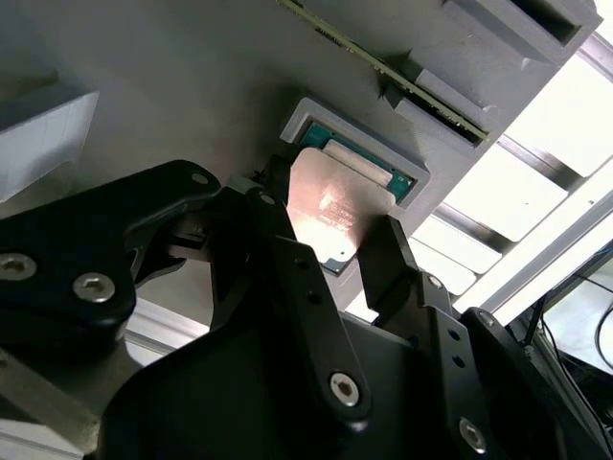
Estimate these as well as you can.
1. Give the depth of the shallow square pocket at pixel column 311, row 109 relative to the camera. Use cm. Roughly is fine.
13cm.
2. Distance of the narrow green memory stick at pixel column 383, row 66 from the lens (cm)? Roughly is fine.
11cm.
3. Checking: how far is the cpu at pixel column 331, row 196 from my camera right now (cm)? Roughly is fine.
14cm.
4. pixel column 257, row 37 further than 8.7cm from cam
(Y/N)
Y.
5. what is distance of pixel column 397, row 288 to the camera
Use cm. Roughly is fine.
13cm.
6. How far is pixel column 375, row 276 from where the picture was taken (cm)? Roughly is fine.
14cm.
